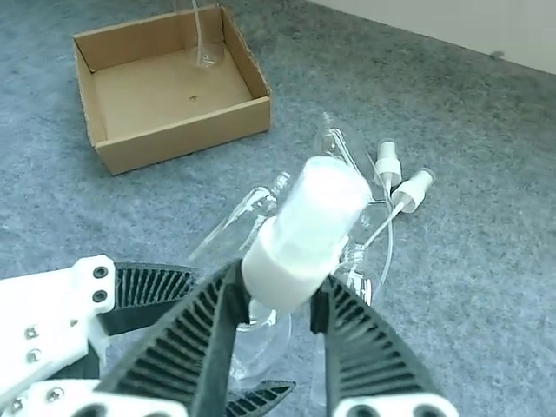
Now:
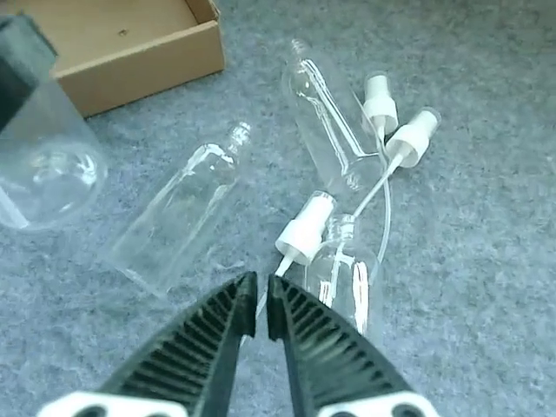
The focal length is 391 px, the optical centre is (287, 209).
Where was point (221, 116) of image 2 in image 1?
[266, 165]
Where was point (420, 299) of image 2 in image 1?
[411, 312]
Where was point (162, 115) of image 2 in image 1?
[221, 162]
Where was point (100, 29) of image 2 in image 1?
[177, 94]
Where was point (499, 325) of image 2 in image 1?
[471, 336]
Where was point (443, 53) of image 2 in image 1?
[440, 126]
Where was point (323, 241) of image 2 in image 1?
[340, 262]
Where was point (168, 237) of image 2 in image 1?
[224, 254]
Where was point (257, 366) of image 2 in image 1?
[286, 353]
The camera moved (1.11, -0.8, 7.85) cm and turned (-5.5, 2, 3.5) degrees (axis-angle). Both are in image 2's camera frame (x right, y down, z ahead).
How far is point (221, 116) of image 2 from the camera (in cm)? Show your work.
Match in image 1: (266, 165)
Lens distortion: small
With the camera's turn undone = (266, 165) rotated by (5.5, -2, -3.5) degrees = (248, 128)
Parallax in x = 248 - 221 = 27 px
Pixels from centre = 248 - 287 = -39 px
Depth = (focal length * move right - pixels from centre * move ahead) / parallax = (391 * 1.11 - (-39) * 7.85) / 27 = (434.01 - (-306.15)) / 27 = 740.16 / 27 = 27.4 cm
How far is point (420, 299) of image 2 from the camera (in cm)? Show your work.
Match in image 1: (411, 312)
Lens distortion: small
With the camera's turn undone = (411, 312) rotated by (5.5, -2, -3.5) degrees = (399, 265)
Parallax in y = 265 - 299 = -34 px
Pixels from centre = 265 - 209 = 56 px
Depth = (focal length * move down - pixels from centre * move ahead) / parallax = (391 * (-0.8) - 56 * 7.85) / (-34) = (-312.8 - 439.6) / (-34) = -752.4 / (-34) = 22.1 cm
